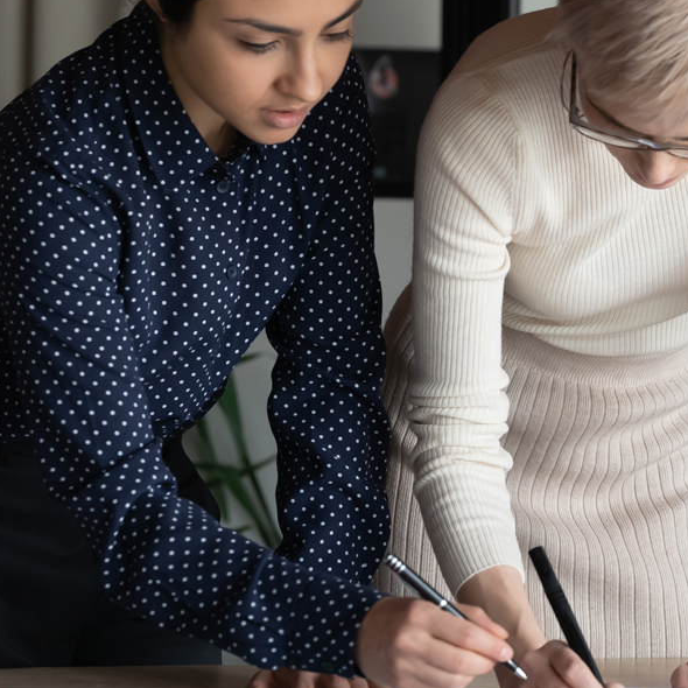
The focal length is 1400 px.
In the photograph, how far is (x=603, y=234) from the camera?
4.61 ft

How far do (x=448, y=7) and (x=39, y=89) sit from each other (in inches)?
82.2

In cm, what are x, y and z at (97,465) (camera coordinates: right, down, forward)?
(-20, 10, 114)

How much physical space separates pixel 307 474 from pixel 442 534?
144mm

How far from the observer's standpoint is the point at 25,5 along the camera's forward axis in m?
3.23

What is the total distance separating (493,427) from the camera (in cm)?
139

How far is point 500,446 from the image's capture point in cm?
154

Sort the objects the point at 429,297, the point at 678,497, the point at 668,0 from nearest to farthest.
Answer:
the point at 668,0 < the point at 429,297 < the point at 678,497

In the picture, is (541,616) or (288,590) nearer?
(288,590)

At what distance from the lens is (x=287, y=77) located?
3.78ft

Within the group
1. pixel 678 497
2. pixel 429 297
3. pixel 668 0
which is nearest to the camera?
pixel 668 0

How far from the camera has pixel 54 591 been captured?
1.45 metres

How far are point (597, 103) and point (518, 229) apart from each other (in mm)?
208

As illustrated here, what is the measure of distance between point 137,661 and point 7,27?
6.85ft

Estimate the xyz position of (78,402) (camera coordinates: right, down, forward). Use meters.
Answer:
(-0.21, 0.05, 1.14)

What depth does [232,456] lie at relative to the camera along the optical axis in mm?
3271

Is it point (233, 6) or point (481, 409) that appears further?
point (481, 409)

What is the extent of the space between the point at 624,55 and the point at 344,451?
1.57 ft

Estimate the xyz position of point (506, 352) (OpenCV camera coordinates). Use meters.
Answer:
(0.18, 0.01, 1.57)

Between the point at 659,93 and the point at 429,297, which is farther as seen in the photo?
the point at 429,297

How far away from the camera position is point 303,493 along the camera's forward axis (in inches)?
52.8

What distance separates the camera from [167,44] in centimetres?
127

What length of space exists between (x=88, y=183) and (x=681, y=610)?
847mm
